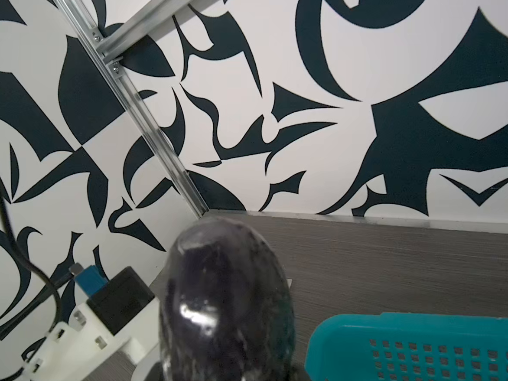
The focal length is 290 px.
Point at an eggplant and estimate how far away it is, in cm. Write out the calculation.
Position in the image: (213, 367)
Endpoints: (160, 343), (294, 343)
Span in the image = 294 - 160 = 134 px
Actual span ≈ 3.4 cm
Distance = focal length × actual span / span in the image = 290 × 3.4 / 134 = 7.4 cm
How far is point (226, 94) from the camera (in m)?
0.526
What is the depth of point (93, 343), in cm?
16.3
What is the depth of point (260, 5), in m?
0.395
